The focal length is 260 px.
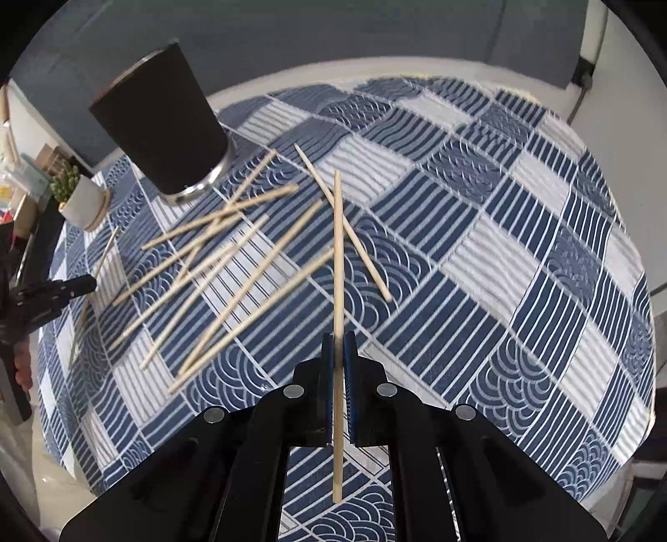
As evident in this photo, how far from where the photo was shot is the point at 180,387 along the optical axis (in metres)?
0.176

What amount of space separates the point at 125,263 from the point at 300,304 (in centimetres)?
23.3

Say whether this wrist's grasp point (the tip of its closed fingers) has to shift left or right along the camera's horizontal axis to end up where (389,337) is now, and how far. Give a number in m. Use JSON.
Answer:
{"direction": "right", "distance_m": 0.038}

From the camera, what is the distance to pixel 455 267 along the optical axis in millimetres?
182

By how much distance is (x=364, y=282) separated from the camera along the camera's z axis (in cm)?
18.8

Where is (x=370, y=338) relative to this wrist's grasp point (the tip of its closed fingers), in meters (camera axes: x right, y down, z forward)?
(0.025, 0.006, 0.044)

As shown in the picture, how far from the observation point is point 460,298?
0.568 feet

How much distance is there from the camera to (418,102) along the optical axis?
25.5cm

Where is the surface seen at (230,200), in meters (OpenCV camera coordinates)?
(-0.102, -0.076, 0.234)

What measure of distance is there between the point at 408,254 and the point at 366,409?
5.60 inches

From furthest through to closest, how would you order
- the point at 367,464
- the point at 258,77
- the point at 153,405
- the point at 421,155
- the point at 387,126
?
the point at 258,77, the point at 387,126, the point at 421,155, the point at 153,405, the point at 367,464

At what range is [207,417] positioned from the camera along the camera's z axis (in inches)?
2.33

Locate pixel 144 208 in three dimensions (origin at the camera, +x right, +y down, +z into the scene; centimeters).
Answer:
(-24.6, -9.0, 26.1)

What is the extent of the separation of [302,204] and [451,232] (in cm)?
13.0

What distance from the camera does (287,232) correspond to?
0.210 meters

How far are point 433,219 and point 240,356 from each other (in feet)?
0.621

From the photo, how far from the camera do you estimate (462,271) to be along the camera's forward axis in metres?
0.180

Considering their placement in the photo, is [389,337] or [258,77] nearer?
[389,337]

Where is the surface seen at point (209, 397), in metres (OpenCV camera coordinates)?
(-0.098, 0.095, 0.171)

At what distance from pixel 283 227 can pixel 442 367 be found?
0.168 m

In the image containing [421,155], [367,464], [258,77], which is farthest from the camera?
[258,77]

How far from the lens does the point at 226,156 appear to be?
0.814ft

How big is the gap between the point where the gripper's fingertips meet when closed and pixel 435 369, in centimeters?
8.0

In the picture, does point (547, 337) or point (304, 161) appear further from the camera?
point (304, 161)

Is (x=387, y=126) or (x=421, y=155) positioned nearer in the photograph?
(x=421, y=155)

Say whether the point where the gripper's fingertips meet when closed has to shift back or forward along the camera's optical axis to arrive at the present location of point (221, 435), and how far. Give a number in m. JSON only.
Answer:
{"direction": "back", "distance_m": 0.074}

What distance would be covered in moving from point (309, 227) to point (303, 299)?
0.203ft
